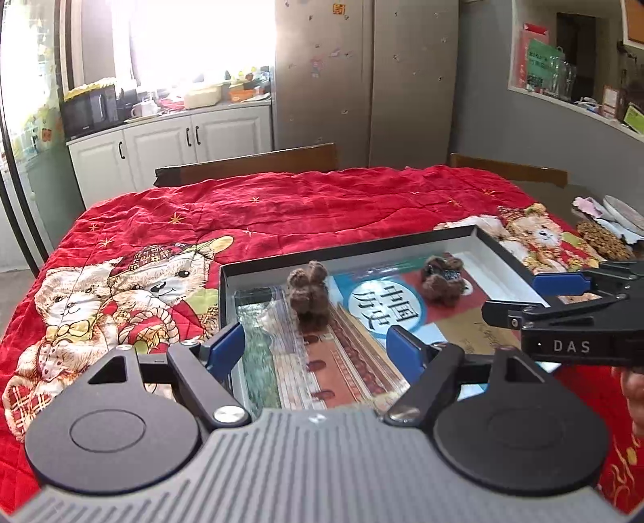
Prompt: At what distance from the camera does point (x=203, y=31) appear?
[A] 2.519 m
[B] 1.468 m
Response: B

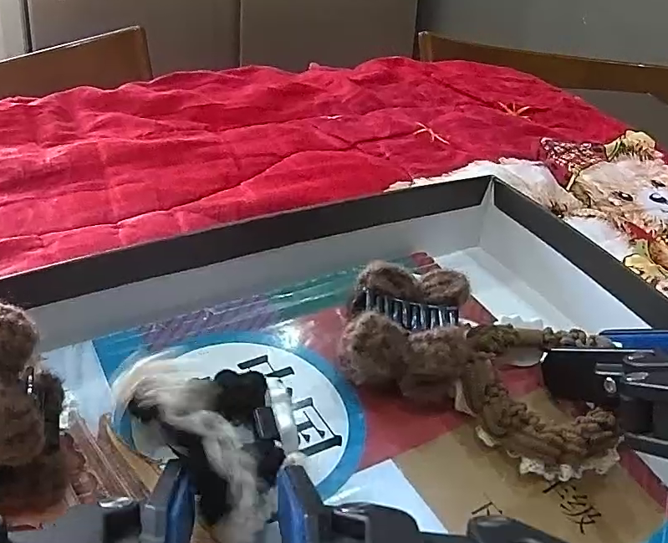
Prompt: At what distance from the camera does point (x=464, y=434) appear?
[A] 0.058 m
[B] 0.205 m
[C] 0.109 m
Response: B

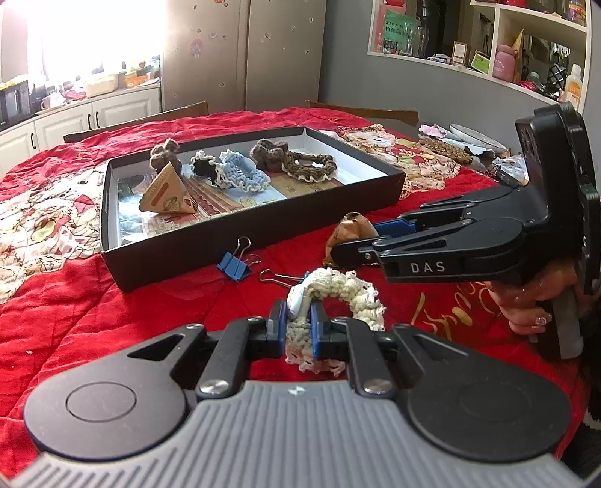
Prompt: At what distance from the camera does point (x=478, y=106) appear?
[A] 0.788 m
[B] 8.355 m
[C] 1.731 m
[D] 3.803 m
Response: A

